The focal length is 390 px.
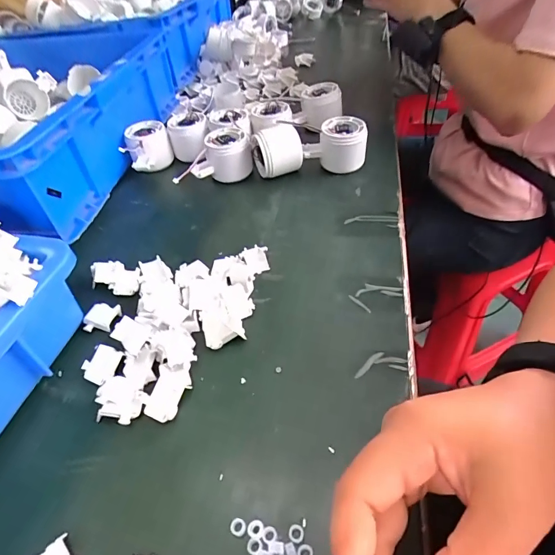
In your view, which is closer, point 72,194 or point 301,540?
point 301,540

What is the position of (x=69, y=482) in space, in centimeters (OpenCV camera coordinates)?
(-14.3, 14.1, 26.8)

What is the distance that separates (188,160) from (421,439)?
49.6 cm

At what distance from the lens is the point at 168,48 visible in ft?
2.114

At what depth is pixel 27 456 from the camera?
0.285m

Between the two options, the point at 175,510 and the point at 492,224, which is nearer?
the point at 175,510

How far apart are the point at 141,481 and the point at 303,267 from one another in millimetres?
230

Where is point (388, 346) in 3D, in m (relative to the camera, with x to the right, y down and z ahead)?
(0.090, 0.056, 0.317)

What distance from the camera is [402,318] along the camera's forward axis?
334 mm

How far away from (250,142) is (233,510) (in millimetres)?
421

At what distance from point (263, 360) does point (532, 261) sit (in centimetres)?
69.2

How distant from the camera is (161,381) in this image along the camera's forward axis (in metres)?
0.307

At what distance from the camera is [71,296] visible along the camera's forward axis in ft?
1.130

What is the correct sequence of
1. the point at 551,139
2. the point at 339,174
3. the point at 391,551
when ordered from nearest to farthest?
the point at 391,551 → the point at 339,174 → the point at 551,139

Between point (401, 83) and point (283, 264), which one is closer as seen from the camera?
point (283, 264)

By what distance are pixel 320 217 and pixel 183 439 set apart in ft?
0.896

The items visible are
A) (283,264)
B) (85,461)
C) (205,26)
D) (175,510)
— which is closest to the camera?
(175,510)

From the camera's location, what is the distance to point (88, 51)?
676 millimetres

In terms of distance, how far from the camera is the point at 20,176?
14.41 inches

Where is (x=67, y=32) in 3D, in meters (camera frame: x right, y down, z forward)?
(-0.352, -0.411, 0.656)

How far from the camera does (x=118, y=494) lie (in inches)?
10.17

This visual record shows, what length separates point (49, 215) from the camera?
15.89 inches

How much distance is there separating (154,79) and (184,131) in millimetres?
158
